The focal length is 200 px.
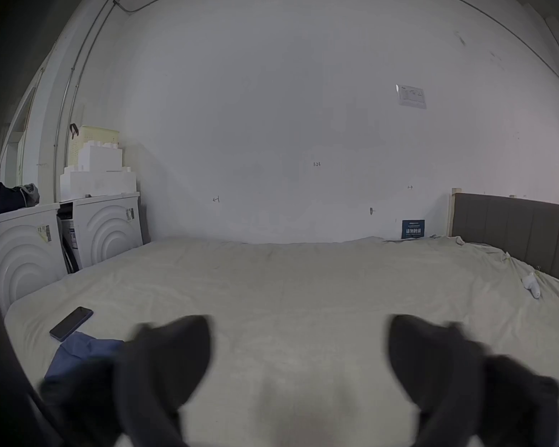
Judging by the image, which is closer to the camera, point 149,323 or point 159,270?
point 149,323

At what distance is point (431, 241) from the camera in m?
0.944

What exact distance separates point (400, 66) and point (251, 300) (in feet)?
5.329

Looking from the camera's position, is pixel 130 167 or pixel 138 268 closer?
pixel 138 268

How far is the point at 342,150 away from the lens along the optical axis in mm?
1121

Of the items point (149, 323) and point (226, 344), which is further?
point (149, 323)

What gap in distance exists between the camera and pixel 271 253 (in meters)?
0.961

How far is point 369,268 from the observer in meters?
0.714

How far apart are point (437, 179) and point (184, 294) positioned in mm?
1513

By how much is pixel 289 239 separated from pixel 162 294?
829 millimetres

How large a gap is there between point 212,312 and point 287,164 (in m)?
0.934

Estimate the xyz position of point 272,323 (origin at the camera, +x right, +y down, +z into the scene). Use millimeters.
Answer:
(-20, 234, 439)

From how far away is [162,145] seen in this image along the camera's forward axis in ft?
4.146

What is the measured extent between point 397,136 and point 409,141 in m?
0.092

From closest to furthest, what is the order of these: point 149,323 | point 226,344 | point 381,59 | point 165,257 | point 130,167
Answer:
point 226,344 < point 149,323 < point 165,257 < point 381,59 < point 130,167

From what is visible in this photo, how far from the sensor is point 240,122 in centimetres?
117.0

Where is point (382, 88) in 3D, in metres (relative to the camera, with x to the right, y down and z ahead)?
(0.641, -0.883, 1.005)

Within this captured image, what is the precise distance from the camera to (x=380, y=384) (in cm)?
24.0

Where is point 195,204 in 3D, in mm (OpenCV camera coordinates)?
(-565, -124, 1298)

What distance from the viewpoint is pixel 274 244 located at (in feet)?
3.695

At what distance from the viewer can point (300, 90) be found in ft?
3.561

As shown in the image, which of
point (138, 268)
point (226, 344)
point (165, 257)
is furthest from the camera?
point (165, 257)

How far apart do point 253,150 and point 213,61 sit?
0.784 m
